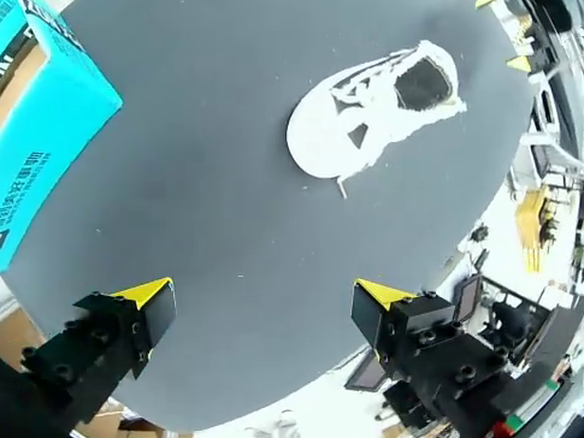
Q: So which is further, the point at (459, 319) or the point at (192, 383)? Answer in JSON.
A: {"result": "point at (459, 319)"}
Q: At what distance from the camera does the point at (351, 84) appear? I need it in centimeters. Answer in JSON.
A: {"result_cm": 21.9}
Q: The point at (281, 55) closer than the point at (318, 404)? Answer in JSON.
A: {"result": true}
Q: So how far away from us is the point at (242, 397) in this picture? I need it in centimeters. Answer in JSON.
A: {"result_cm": 33.5}
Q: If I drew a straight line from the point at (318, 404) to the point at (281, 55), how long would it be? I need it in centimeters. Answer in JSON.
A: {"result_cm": 194.1}
